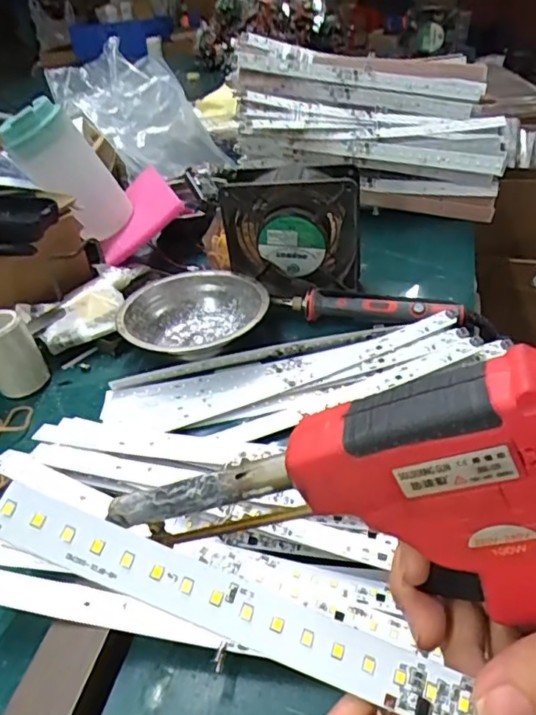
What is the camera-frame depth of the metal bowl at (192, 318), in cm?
49.1
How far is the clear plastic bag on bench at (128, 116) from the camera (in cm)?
81.7
